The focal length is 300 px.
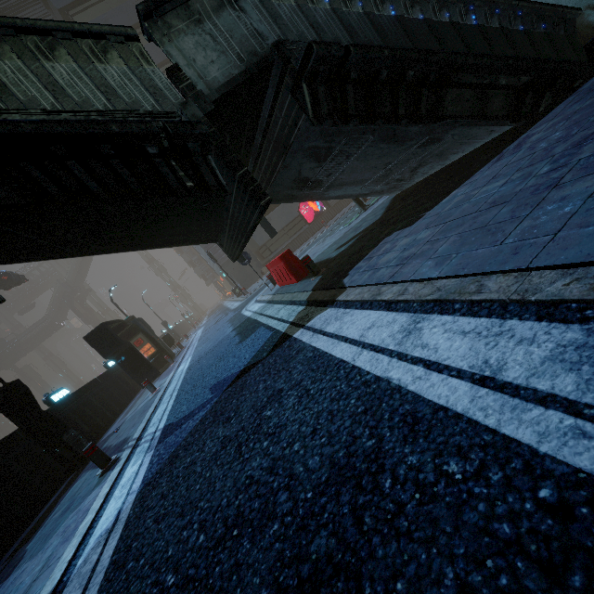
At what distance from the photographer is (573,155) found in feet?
9.36

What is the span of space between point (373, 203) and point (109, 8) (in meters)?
25.9

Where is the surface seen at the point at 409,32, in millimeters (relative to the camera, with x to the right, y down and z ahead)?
(1646, -3868, 4336)

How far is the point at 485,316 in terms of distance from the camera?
1.96 metres

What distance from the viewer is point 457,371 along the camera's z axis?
5.58ft

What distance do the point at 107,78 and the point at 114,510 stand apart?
16.8ft

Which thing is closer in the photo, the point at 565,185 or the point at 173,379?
the point at 565,185

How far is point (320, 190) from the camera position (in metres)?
7.87

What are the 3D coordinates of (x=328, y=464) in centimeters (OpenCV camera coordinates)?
(19, 102, 180)

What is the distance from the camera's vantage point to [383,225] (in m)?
6.65

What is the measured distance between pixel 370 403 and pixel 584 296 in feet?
4.24

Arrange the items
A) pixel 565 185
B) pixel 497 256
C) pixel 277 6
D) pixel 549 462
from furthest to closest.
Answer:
1. pixel 277 6
2. pixel 565 185
3. pixel 497 256
4. pixel 549 462

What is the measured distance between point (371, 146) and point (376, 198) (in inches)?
299

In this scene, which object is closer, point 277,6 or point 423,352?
point 423,352

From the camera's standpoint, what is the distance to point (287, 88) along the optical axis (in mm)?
4219

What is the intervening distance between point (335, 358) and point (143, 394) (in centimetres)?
1335

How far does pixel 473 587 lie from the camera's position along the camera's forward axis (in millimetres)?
929

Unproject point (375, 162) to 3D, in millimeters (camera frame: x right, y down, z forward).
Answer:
(1720, -2940, 6512)

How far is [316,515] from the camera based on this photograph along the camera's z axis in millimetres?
1560

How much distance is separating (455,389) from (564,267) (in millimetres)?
1000

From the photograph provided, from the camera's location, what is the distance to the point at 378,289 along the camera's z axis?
11.9 feet

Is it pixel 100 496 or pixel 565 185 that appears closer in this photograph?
pixel 565 185

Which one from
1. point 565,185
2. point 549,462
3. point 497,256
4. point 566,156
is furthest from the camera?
point 566,156
